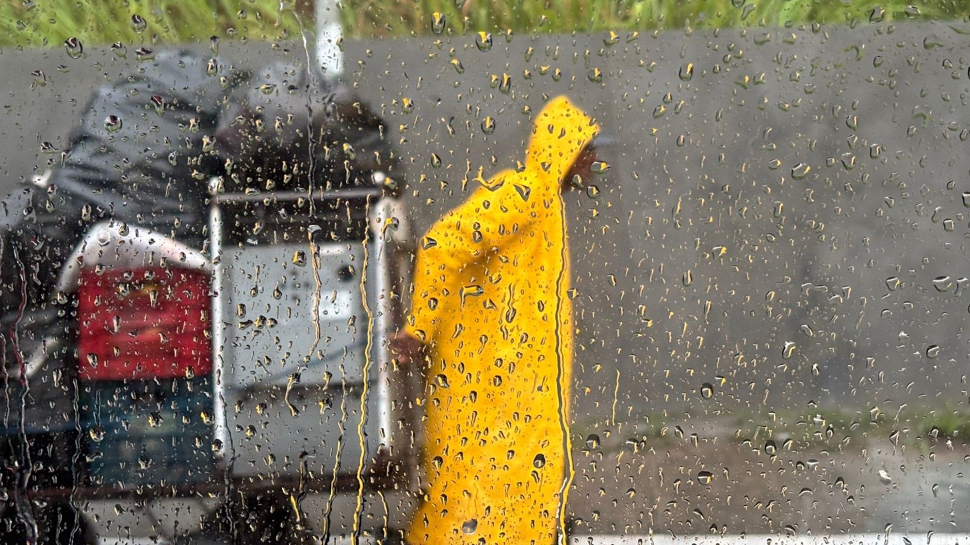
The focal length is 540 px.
The span of the red plastic crate seen at (x=143, y=324) from edge to edge is 42 cm.
The width across the person in yellow raincoat works out to 55 cm.
From the image, the width of the blue crate seen at (x=146, y=431) is estimated at 41 cm.
As the crow flies, the raincoat hood seen at (x=557, y=140) to the red plastic crate seen at (x=143, y=324) is 148 cm.
